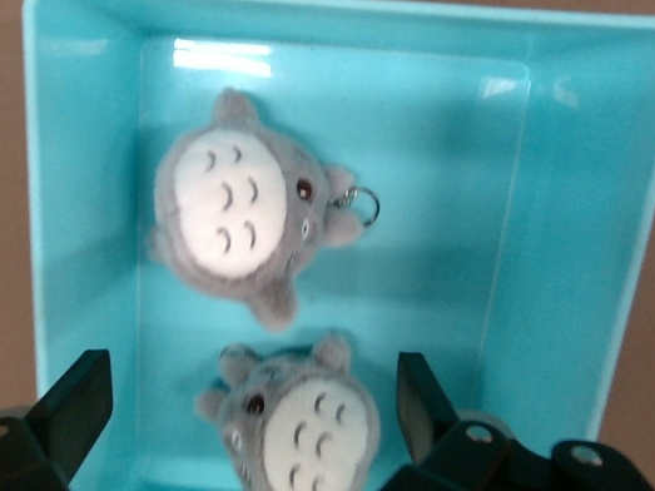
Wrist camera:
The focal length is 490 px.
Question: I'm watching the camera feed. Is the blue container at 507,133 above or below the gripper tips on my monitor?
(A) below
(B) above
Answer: B

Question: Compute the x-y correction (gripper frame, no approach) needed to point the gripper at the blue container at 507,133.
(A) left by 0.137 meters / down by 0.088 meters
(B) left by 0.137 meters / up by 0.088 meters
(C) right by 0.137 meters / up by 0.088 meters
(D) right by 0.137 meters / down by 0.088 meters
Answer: C

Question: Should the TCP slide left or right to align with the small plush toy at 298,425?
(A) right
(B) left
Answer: A

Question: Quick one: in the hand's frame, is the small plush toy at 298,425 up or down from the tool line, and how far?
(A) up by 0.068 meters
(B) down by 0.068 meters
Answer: B

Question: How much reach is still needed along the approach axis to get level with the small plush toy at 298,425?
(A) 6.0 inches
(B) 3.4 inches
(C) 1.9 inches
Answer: B

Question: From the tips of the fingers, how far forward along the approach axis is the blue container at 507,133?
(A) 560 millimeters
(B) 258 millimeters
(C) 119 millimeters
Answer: C

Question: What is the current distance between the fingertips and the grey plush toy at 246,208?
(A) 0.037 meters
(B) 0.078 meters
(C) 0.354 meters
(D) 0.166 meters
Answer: B

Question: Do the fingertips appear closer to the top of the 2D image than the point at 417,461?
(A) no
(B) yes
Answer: B

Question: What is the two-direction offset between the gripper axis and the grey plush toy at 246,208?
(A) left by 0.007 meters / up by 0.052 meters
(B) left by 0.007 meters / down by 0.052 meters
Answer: A

